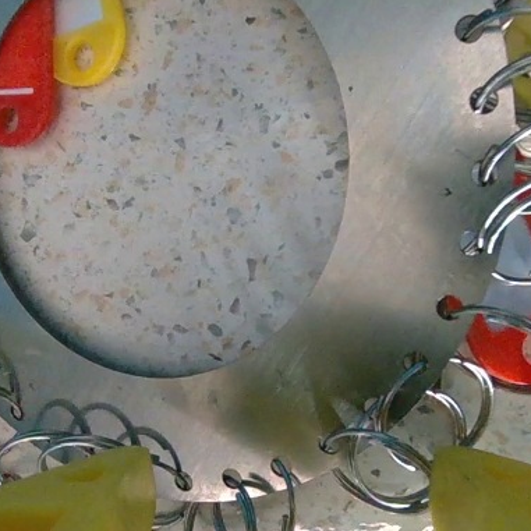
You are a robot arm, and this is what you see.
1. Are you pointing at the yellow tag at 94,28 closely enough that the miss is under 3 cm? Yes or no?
no
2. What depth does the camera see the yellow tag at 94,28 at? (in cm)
approx. 11.5 cm
